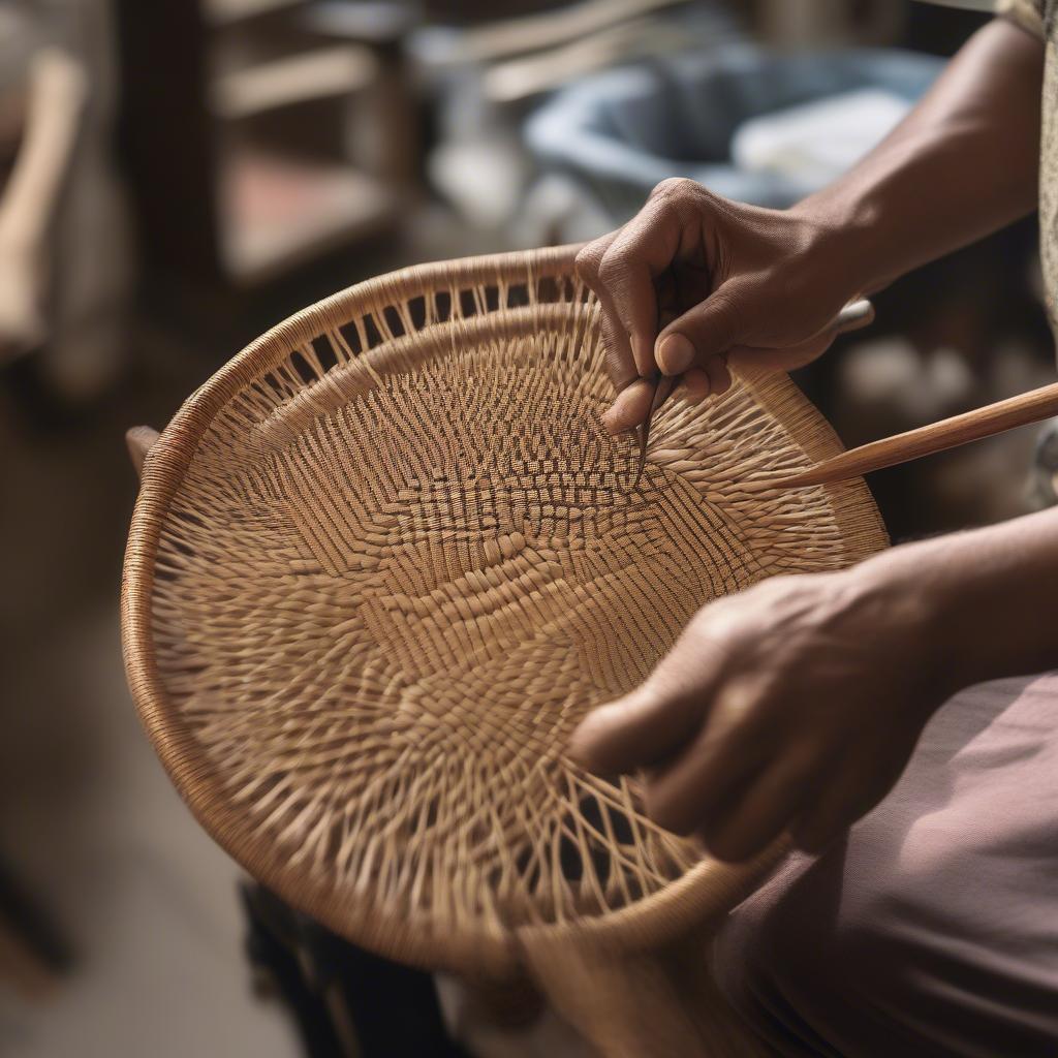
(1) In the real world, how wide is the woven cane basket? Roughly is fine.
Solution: 14 inches
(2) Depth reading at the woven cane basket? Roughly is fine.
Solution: 33 inches
